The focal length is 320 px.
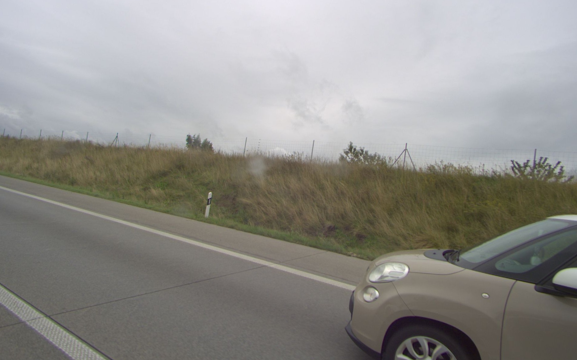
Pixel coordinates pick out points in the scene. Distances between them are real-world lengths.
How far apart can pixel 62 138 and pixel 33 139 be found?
471 cm

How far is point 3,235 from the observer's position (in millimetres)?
5699

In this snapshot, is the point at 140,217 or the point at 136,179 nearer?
the point at 140,217

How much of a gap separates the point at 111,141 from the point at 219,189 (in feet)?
53.3

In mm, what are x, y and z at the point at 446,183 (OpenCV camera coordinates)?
(6809, 132, 13670)

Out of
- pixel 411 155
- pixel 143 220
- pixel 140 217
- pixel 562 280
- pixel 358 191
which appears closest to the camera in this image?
pixel 562 280

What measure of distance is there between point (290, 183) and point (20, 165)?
2629 centimetres

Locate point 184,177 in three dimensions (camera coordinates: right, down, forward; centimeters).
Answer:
(-659, -11, 2007)

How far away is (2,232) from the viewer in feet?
19.3

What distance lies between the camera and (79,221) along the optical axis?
813 cm

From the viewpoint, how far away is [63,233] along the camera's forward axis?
21.1 feet

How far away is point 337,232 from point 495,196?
20.7 feet

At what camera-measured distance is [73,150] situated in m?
29.2

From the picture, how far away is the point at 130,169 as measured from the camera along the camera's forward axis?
2254 centimetres

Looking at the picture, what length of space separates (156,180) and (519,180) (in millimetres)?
19732

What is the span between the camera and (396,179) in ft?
48.1

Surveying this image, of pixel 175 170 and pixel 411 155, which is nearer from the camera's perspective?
pixel 411 155

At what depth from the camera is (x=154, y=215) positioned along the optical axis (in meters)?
11.1

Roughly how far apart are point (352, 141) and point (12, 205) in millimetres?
20951

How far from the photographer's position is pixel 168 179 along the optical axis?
20.4 metres

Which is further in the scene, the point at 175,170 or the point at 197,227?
the point at 175,170

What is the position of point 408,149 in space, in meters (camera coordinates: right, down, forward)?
(5.93, -1.48, 15.76)

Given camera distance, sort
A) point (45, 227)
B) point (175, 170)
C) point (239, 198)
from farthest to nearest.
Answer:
point (175, 170), point (239, 198), point (45, 227)
